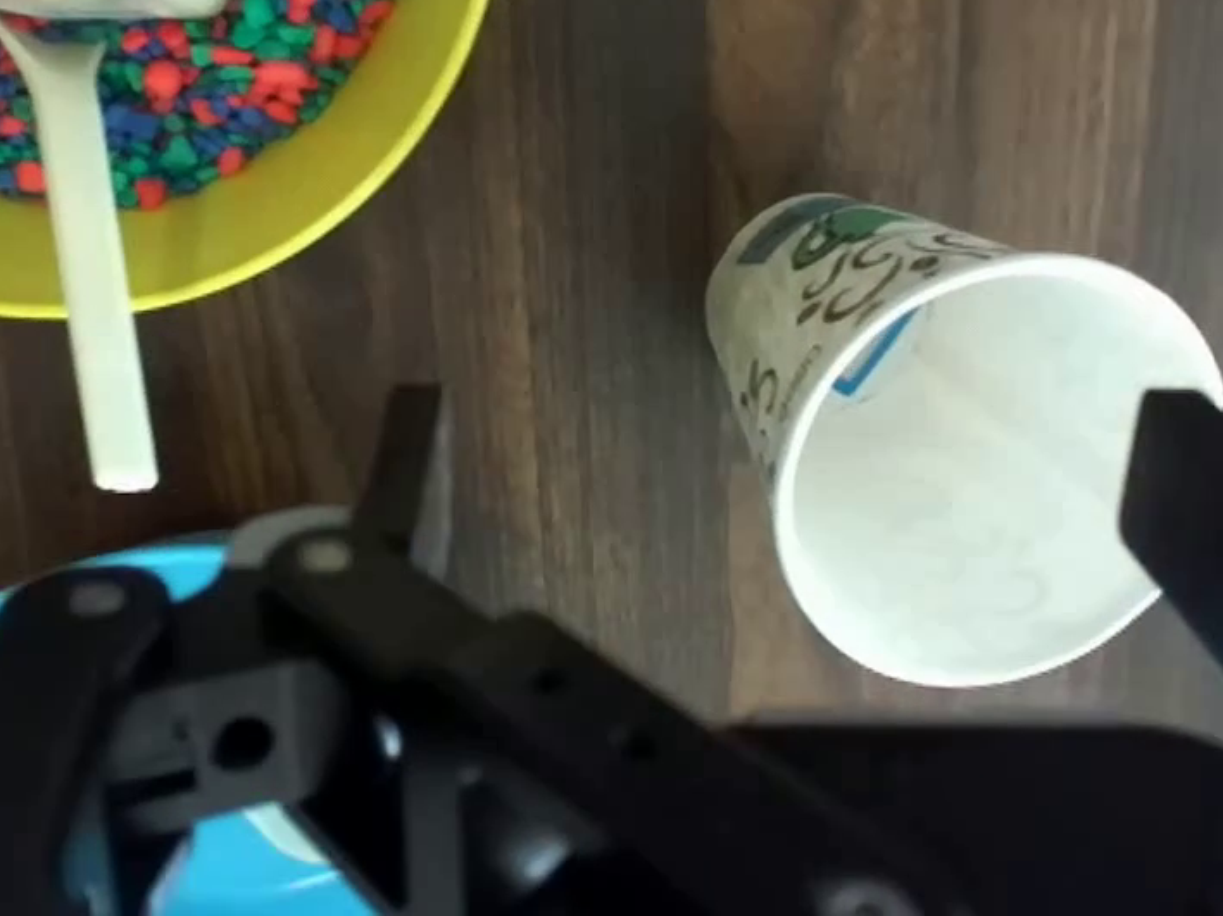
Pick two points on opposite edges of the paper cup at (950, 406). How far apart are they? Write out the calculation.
Actual size ≈ 8.5 cm
Endpoints: (884, 673), (991, 243)
Size in pixels = √((991 - 884)² + (673 - 243)²) = 443 px
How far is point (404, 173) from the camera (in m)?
0.321
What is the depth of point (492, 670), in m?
0.091
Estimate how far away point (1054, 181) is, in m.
0.344
